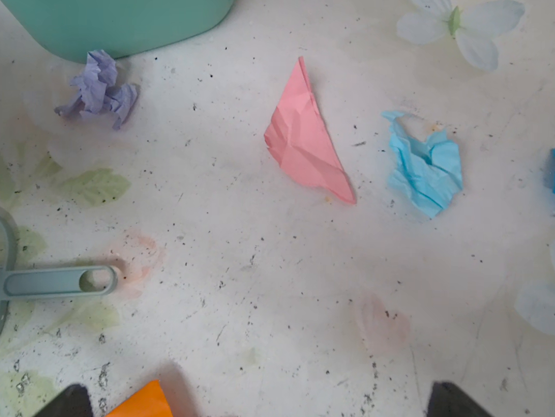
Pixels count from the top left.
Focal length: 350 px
Which side of the lilac scrap at 98,97 is its near side to the gripper, left or right, as the camera sees it? right
Counting everything to the gripper's right as seen by the camera, is the lilac scrap at 98,97 one of the things counted? no
